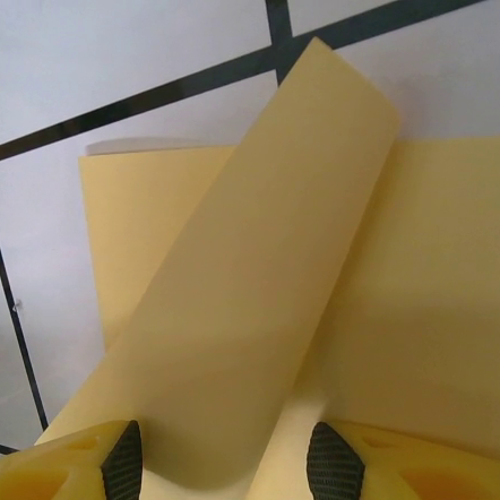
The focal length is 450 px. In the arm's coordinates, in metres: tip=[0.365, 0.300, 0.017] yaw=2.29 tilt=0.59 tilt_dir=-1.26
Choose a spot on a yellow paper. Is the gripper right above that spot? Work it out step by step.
Yellow paper: at (204, 362)
Spot straight below the gripper: (234, 438)
Gap right in the image ≈ -0.006 m
Gap up in the image ≈ 0.016 m
Image right, in the arm's axes = (cos(yaw), sin(yaw)) = (cos(2.29), sin(2.29)) = (-0.659, 0.752)
Image up, in the arm's axes = (-sin(yaw), cos(yaw)) = (-0.752, -0.659)
Move = gap right · image right + gap up · image up = -0.006 · (-0.659, 0.752) + 0.016 · (-0.752, -0.659) = (-0.008, -0.015) m
Goal = tip + move = (0.365, 0.300) + (-0.008, -0.015) = (0.357, 0.285) m
Distance to move = √((-0.008)² + (-0.015)²) = 0.017 m
Lined up (within 0.02 m)? 0.017 < 0.02, so yes
